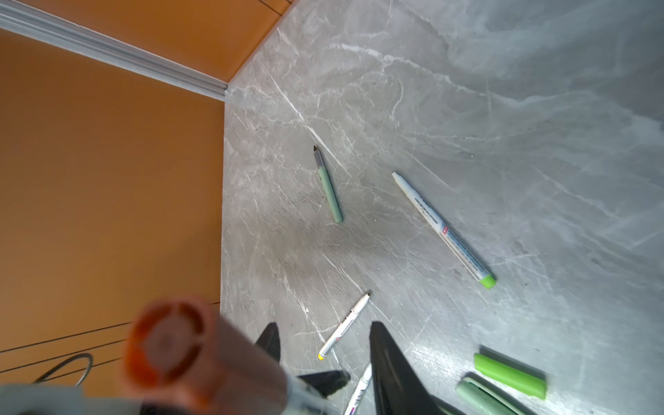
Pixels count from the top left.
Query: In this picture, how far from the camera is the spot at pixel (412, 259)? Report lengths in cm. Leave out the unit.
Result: 24.0
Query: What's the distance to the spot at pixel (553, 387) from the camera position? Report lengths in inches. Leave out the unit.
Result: 6.3
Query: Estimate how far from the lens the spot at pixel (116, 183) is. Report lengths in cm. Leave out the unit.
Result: 56.6
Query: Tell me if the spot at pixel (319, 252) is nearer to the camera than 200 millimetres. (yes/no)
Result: No.
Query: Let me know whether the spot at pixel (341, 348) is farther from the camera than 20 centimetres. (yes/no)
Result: Yes.
